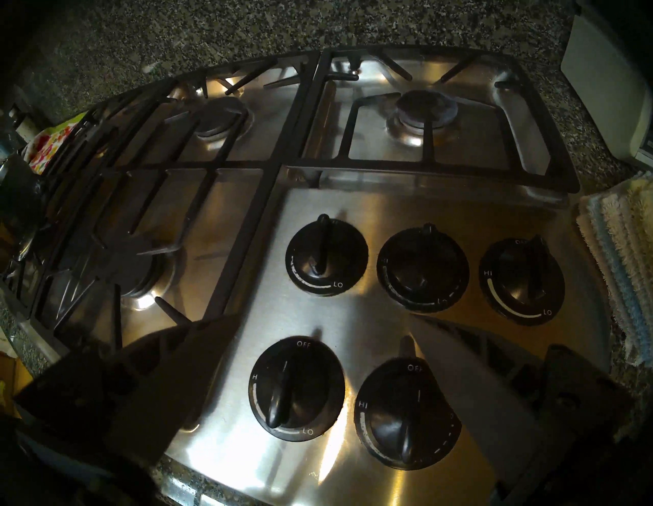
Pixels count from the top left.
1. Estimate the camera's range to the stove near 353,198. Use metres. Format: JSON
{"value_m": 0.226}
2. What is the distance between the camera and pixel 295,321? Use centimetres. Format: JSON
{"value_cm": 18.8}
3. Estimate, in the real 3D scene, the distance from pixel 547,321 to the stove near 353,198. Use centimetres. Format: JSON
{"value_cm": 18.1}
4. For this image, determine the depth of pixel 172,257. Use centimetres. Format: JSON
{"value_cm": 26.3}
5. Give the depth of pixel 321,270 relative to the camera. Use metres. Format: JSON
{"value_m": 0.184}
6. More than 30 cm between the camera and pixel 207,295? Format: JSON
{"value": false}
